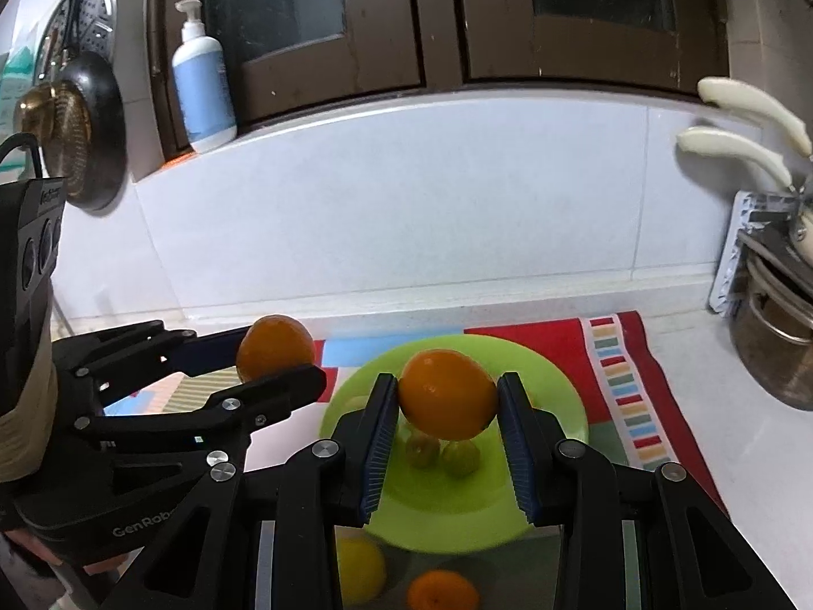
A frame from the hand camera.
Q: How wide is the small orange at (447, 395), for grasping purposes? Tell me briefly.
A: roughly 3.4cm
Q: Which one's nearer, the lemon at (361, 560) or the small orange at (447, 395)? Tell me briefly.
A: The small orange is nearer the lens.
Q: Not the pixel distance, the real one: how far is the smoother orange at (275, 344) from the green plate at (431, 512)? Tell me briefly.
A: About 16.5cm, straight-line.
